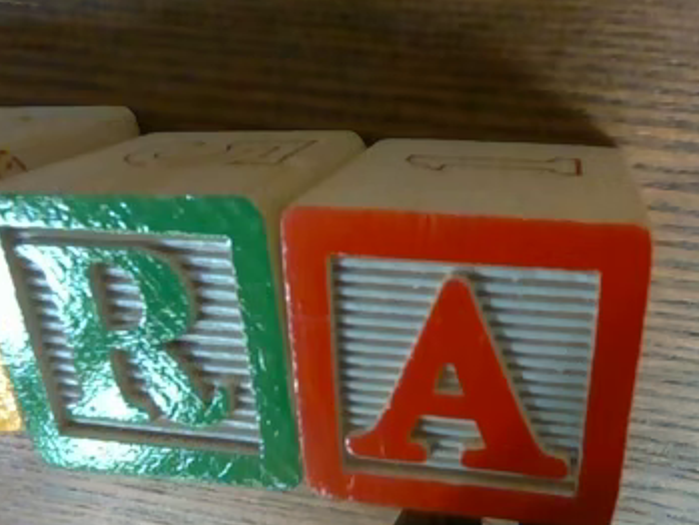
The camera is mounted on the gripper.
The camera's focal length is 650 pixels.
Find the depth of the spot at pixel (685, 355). 79 mm
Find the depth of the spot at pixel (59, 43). 92 mm
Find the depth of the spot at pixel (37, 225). 64 mm
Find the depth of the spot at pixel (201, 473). 69 mm
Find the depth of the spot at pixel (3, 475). 127 mm
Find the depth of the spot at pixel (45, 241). 64 mm
